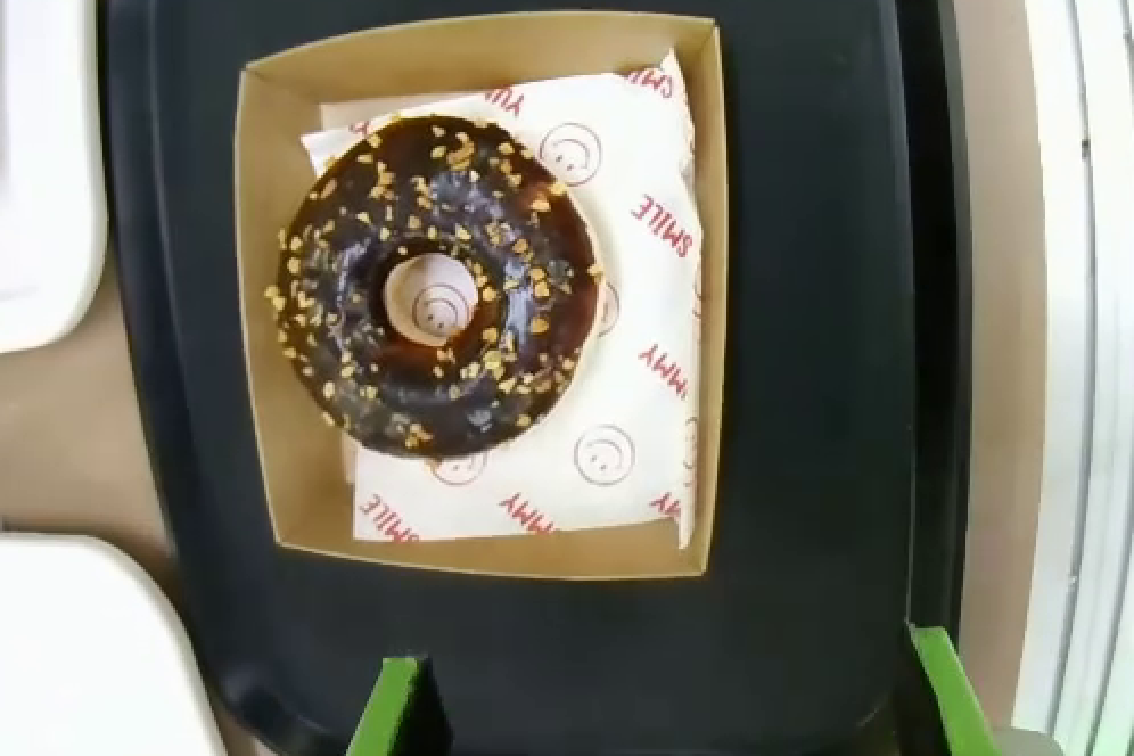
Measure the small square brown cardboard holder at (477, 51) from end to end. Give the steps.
True span ≈ 13.5 cm
Opposite edges: (242, 294), (722, 294)
Span in the image = 722 − 242 = 480 px
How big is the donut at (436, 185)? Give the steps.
True span ≈ 9.1 cm
Opposite edges: (321, 408), (553, 176)
Span in the image = √((553 − 321)² + (408 − 176)²) = 328 px
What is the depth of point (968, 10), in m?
0.196
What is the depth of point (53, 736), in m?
0.328
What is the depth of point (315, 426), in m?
0.235
